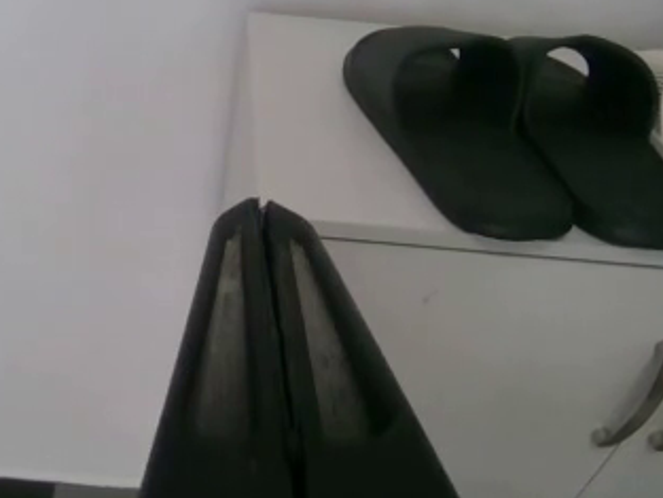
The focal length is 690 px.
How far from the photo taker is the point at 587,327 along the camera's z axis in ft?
1.18

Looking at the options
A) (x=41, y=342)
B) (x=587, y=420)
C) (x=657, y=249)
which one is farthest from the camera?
(x=41, y=342)

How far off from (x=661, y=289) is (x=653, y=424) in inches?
4.28

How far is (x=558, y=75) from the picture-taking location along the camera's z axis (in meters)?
0.44

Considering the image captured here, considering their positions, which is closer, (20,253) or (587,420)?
(587,420)

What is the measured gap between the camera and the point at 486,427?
403 mm

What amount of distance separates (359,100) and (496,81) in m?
0.07

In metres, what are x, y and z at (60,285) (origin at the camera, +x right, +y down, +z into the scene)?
(-0.254, 0.034, 0.610)

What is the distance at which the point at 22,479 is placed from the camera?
0.77 meters

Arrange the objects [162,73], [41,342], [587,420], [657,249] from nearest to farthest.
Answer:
[657,249]
[587,420]
[162,73]
[41,342]

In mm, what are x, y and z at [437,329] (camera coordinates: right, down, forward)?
(48, 39, 345)

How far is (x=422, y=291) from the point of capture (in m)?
0.33

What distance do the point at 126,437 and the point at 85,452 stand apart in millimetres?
57

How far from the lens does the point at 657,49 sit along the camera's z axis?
22.77 inches

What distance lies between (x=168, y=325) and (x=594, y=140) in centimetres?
41.8

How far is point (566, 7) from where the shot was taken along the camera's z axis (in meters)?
0.54

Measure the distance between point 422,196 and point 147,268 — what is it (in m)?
0.36

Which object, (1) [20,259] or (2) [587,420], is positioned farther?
(1) [20,259]

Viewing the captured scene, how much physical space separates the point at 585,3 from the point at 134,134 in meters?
0.35

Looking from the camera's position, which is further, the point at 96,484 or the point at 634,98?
the point at 96,484

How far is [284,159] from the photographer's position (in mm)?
325

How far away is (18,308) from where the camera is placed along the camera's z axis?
0.62 meters

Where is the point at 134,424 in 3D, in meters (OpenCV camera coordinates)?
(-0.222, 0.198, 0.743)
